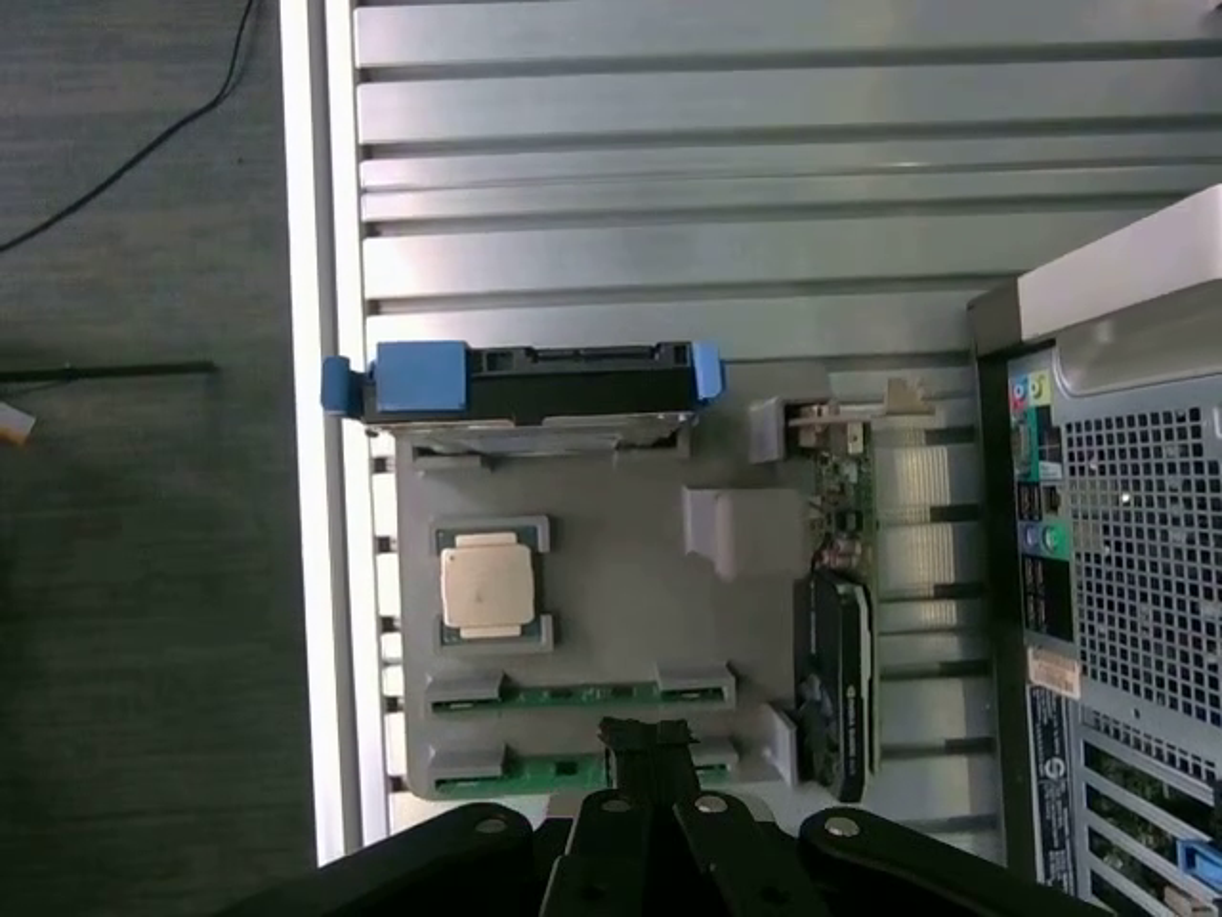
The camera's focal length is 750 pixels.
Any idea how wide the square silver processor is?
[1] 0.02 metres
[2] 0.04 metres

2

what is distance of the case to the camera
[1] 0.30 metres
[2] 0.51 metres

1

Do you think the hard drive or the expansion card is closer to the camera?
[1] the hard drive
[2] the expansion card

1

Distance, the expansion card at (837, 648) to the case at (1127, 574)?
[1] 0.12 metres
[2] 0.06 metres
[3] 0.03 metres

1

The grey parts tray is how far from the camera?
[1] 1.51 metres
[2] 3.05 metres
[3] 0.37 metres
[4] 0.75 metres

3

